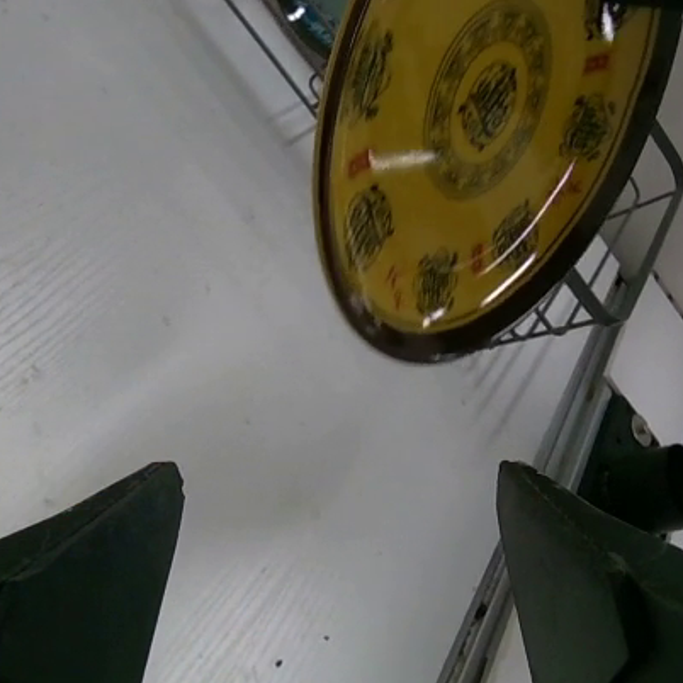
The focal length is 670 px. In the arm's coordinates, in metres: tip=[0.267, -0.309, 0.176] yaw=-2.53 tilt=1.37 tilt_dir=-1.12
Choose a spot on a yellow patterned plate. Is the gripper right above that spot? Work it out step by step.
Yellow patterned plate: pixel (488, 112)
Going straight down, the gripper lands at: (99, 580)
Error right in the image ≈ 0.033 m
Error up in the image ≈ 0.110 m
Image right, in the arm's axes = (cos(yaw), sin(yaw)) = (cos(-2.53), sin(-2.53)) = (-0.819, -0.574)
Image up, in the arm's axes = (-sin(yaw), cos(yaw)) = (0.574, -0.819)
Move = error right × image right + error up × image up = 0.033 × (-0.819, -0.574) + 0.110 × (0.574, -0.819) = (0.036, -0.109) m
Target = tip + move = (0.267, -0.309) + (0.036, -0.109) = (0.303, -0.418) m
Distance to move = √(0.036² + (-0.109)²) = 0.115 m
Lined up (within 0.02 m)? 0.115 ≥ 0.02, so no
